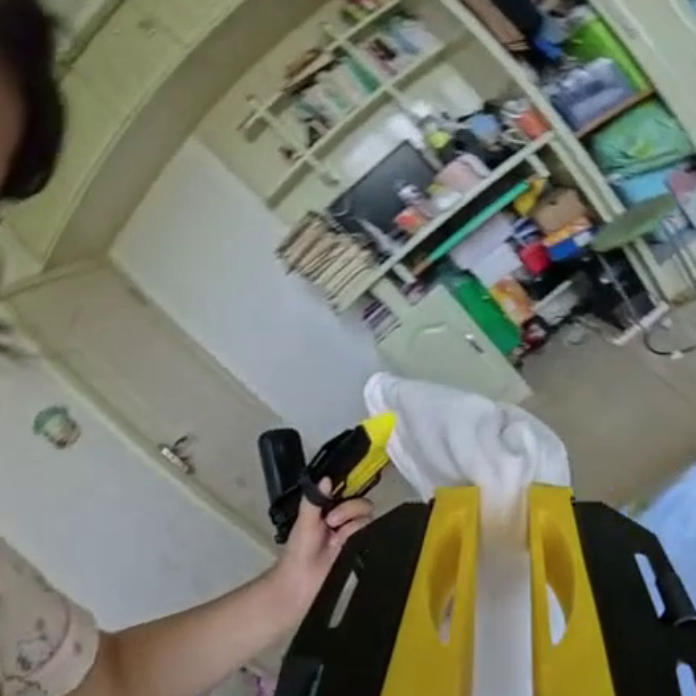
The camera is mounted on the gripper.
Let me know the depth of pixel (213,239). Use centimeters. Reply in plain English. In this image, the depth of pixel (213,239) is roughly 250.7 cm.
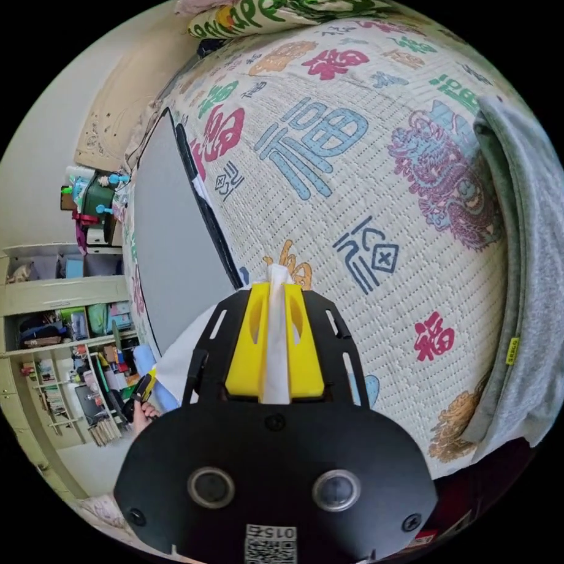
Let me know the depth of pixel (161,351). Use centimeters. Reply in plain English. In this image, the depth of pixel (161,351) is roughly 42.2 cm.
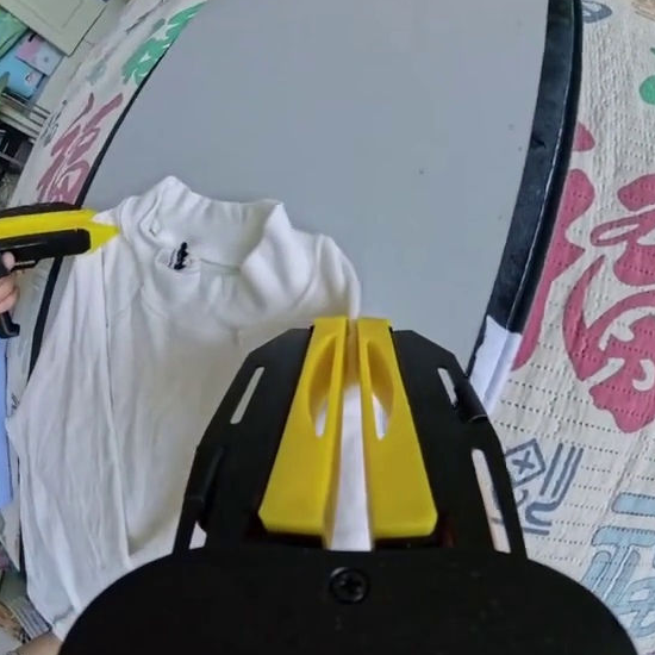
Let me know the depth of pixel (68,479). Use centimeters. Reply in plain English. In this image, the depth of pixel (68,479) is roughly 27.4 cm.
